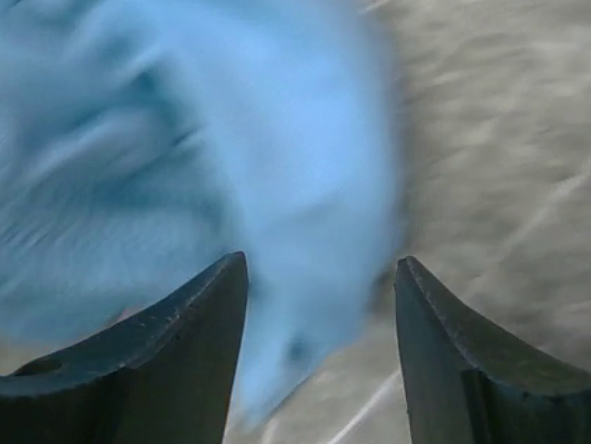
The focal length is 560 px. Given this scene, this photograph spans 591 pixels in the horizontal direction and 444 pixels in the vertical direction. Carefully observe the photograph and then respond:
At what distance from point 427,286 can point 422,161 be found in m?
0.12

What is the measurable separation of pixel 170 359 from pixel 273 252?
109 mm

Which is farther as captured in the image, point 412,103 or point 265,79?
point 412,103

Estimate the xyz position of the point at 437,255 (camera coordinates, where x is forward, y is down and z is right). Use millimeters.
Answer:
(229, 14, 59)

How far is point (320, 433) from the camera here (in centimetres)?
24.3

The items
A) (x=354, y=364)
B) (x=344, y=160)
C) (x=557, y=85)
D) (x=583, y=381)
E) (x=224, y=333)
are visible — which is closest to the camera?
(x=583, y=381)

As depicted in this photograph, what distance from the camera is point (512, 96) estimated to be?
22.0 centimetres

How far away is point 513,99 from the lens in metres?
0.22

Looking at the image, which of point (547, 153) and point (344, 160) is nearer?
point (344, 160)

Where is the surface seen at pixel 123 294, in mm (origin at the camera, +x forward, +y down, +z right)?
(212, 27, -63)

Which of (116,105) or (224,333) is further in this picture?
(116,105)

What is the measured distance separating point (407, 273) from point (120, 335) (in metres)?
0.06

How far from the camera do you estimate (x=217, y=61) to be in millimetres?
191

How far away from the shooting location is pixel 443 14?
22.3 centimetres

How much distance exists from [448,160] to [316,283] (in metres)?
0.08

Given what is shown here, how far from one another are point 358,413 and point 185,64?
15.8 centimetres

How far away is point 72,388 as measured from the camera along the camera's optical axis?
6.5cm

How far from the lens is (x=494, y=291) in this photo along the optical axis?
226mm

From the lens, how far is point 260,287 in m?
0.20

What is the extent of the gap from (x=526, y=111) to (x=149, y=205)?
0.15m

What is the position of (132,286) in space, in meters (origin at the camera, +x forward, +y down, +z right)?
(0.210, 0.024, -0.060)

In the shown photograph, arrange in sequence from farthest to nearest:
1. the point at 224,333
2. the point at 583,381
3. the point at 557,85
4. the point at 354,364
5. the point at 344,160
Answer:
the point at 354,364 → the point at 557,85 → the point at 344,160 → the point at 224,333 → the point at 583,381

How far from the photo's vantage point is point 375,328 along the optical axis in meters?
0.24
